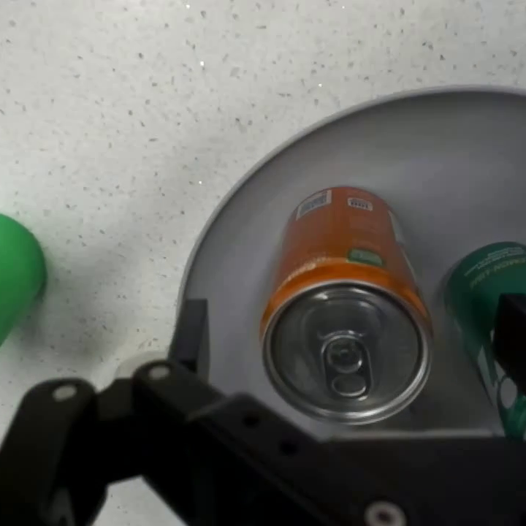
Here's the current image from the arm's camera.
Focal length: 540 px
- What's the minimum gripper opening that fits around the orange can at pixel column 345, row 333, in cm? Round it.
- Approximately 5cm.
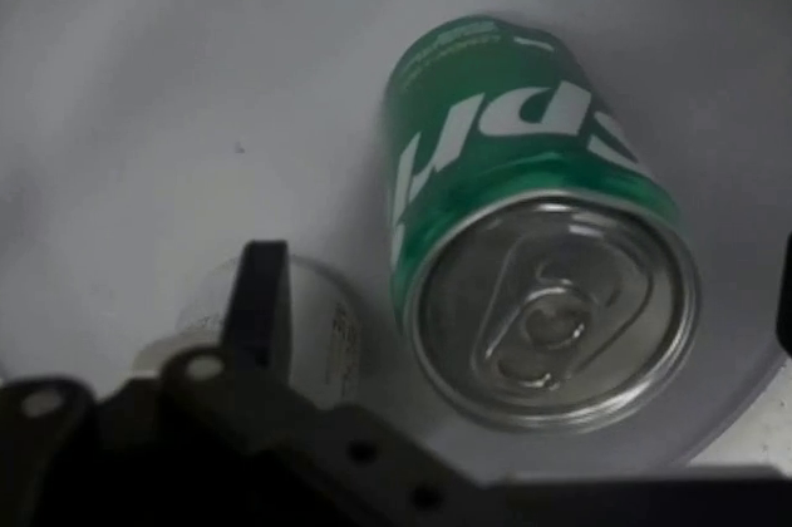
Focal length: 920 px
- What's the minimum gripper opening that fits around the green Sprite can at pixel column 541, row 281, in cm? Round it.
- Approximately 5cm.
